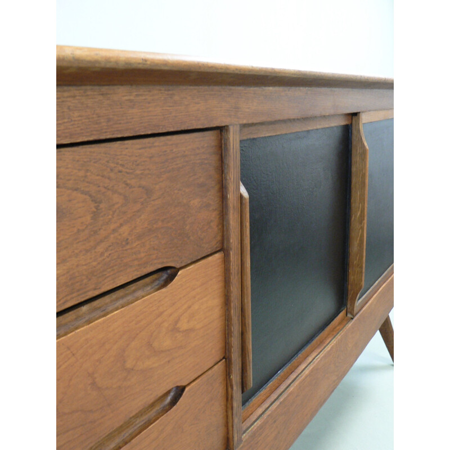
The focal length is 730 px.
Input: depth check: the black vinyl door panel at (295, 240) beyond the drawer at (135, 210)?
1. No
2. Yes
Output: 2. Yes
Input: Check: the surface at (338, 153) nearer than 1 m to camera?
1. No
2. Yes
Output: 1. No
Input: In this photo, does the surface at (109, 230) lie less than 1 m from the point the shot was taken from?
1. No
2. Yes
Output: 2. Yes
